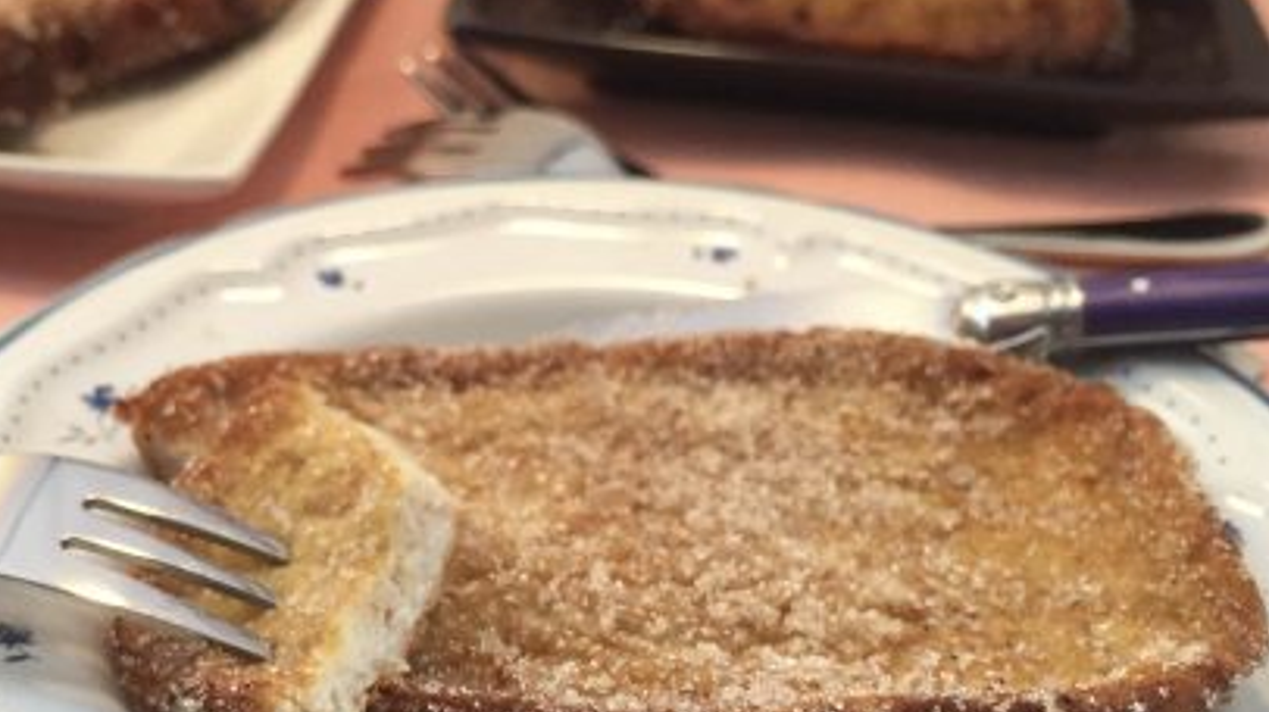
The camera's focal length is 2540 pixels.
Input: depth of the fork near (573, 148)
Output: Roughly 418 millimeters.
